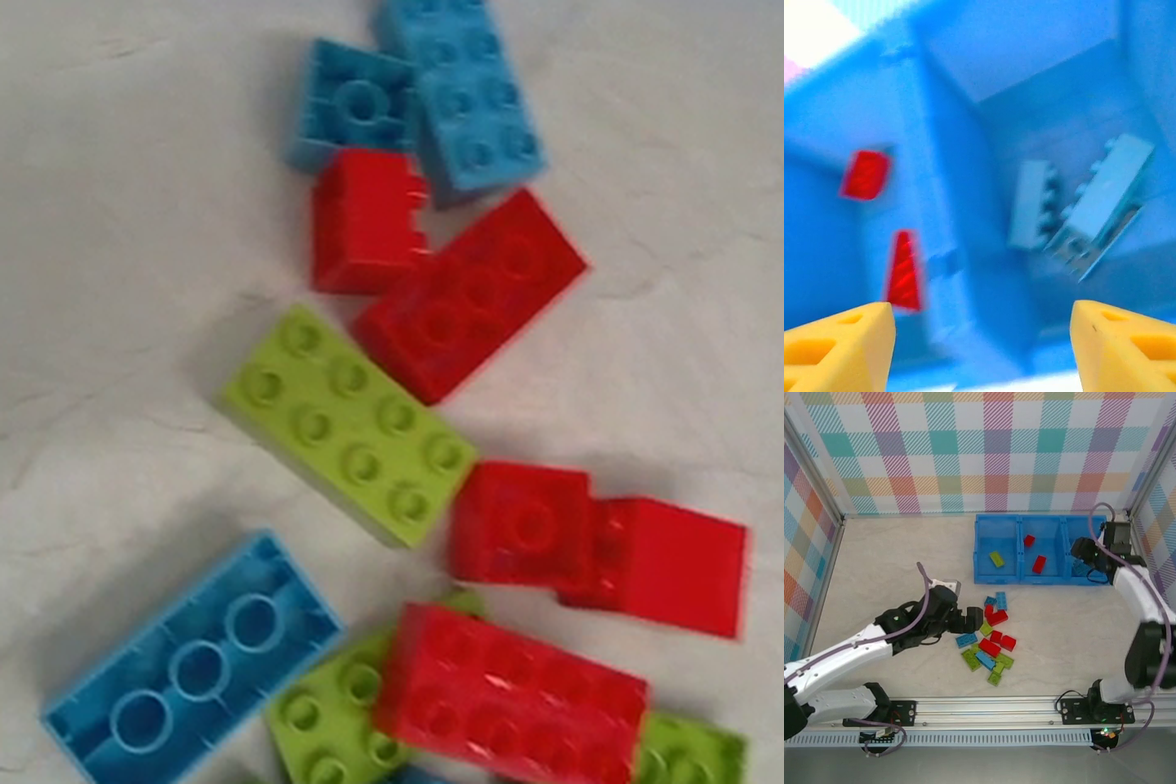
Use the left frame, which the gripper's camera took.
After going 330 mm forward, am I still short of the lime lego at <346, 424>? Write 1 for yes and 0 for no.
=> 0
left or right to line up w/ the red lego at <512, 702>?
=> right
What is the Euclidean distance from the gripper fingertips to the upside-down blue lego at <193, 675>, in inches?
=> 5.6 in
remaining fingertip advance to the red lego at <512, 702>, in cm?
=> 9.5 cm
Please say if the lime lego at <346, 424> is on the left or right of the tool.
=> left
